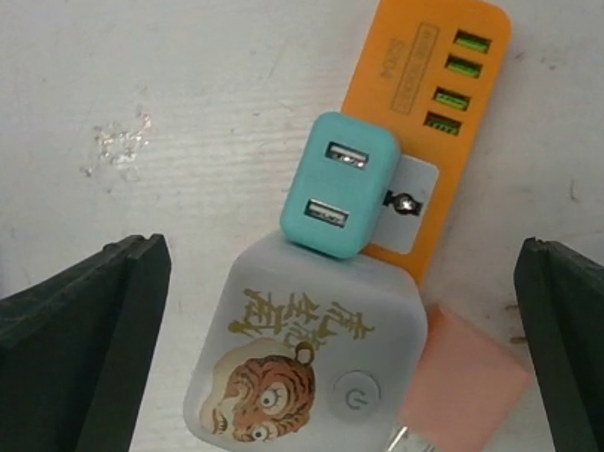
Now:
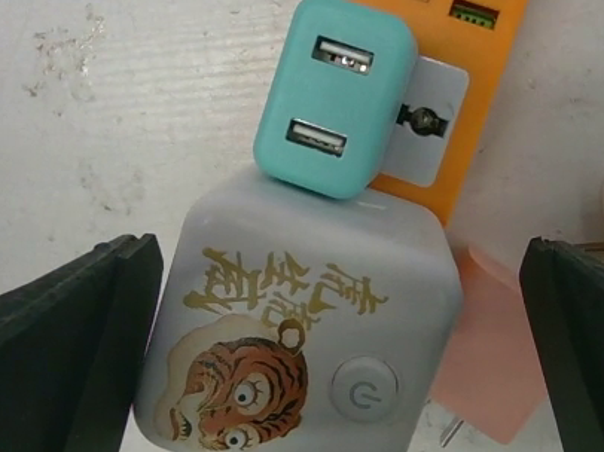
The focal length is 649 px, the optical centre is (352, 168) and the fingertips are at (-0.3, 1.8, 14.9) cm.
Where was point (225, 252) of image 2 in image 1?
[260, 291]
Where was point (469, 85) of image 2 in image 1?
[439, 177]
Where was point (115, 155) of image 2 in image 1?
[153, 225]
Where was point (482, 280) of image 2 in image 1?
[447, 327]
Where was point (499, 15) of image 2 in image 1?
[461, 125]
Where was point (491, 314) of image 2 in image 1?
[454, 354]
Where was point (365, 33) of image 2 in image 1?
[363, 139]
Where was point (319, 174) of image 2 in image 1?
[326, 240]
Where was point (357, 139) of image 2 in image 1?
[356, 215]
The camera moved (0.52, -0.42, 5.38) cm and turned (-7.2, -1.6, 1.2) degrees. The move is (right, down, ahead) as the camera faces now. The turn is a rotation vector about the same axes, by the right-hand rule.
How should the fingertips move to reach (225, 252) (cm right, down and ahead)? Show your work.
Same point in image 1: (260, 291)
Lens distortion: small
With the camera's turn undone = (260, 291) rotated by (7.2, 1.6, -1.2) degrees = (281, 209)
Shift in x = 281 − 225 = 56 px
Pixels from centre = 281 − 352 = -71 px
Depth = (focal length × move right − pixels from centre × move ahead) / shift = (649 × 0.52 − (-71) × 5.38) / 56 = (337.48 − (-381.98)) / 56 = 719.46 / 56 = 12.8 cm
Right of the camera = (x − centre x) × depth / focal length = (225 − 352) × 12.8 / 649 = -2.5 cm
Down from the camera = (y − centre y) × depth / focal length = (252 − 168) × 12.8 / 649 = 1.7 cm
From the fingertips = (right, down, depth) − fingertips = (-2.5, 1.7, 12.8) − (-0.3, 1.8, 14.9) = (-2.2, -0.1, -2.1) cm
Between the fingers? maybe
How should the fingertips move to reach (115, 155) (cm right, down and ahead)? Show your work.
Same point in image 1: (153, 225)
Lens distortion: small
With the camera's turn undone = (153, 225) rotated by (7.2, 1.6, -1.2) degrees = (174, 147)
Shift in x = 174 − 115 = 59 px
Pixels from centre = 174 − 352 = -178 px
Depth = (focal length × move right − pixels from centre × move ahead) / shift = (649 × 0.52 − (-178) × 5.38) / 59 = (337.48 − (-957.64)) / 59 = 1295.12 / 59 = 22.0 cm
Right of the camera = (x − centre x) × depth / focal length = (115 − 352) × 22.0 / 649 = -8.0 cm
Down from the camera = (y − centre y) × depth / focal length = (155 − 168) × 22.0 / 649 = -0.4 cm
From the fingertips = (right, down, depth) − fingertips = (-8.0, -0.4, 22.0) − (-0.3, 1.8, 14.9) = (-7.7, -2.2, 7.1) cm
Between the fingers? no
